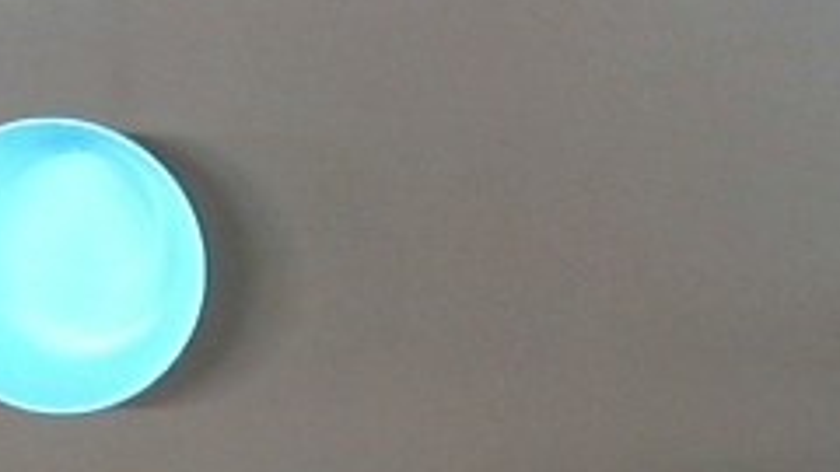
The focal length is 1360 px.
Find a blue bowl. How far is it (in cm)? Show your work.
Location: (57, 267)
Opposite edges: (57, 120), (57, 414)
Size in the image = 414 - 120 = 294 px
Actual size: about 11.9 cm
Distance = focal length * actual size / size in the image = 1360 * 11.9 / 294 = 55.0 cm
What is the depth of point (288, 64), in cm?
55.8
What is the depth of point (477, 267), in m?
0.563
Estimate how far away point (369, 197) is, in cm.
56.3
